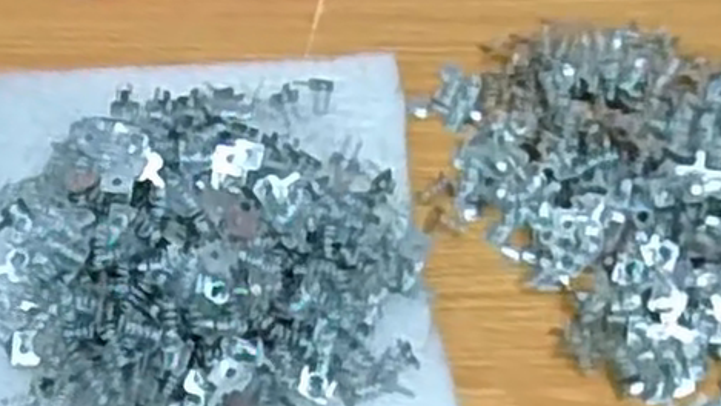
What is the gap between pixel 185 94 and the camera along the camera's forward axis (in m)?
0.348

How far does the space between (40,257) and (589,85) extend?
0.198 metres

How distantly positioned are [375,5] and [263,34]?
45mm

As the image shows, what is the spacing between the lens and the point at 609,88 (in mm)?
380

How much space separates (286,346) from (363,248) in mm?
40

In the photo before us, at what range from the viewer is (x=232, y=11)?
0.392 m

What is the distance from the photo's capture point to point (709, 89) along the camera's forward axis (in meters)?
0.386

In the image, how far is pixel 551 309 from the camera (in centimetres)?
34.5

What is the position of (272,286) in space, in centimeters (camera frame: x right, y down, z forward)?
(-2.5, 2.4, 30.1)

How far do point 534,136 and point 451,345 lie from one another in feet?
0.258

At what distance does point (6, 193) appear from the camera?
0.323 meters

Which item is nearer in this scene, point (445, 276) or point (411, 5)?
point (445, 276)

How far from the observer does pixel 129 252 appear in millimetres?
297

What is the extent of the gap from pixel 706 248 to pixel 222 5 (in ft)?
0.603

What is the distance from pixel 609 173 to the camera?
0.353 meters

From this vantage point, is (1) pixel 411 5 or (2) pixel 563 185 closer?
(2) pixel 563 185

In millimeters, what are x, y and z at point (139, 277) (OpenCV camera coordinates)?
(-63, 21, 293)

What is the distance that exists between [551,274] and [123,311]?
13.7cm

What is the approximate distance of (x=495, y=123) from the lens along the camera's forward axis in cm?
36.9

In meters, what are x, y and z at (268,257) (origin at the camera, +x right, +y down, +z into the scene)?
(-0.027, 0.016, 0.302)
